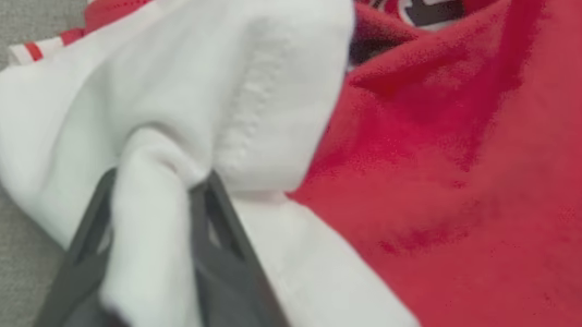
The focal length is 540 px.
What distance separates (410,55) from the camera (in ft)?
0.446

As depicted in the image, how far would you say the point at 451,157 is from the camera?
142mm

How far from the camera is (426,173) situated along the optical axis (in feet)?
0.449

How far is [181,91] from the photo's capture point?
0.309 ft

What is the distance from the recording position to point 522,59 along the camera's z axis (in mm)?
149

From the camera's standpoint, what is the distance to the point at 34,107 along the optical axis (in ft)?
0.388

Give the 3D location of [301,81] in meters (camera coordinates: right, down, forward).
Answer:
(0.002, -0.016, 0.105)

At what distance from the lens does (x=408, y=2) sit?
153 mm

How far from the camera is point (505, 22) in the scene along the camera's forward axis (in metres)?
0.153

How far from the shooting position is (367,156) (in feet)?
0.446
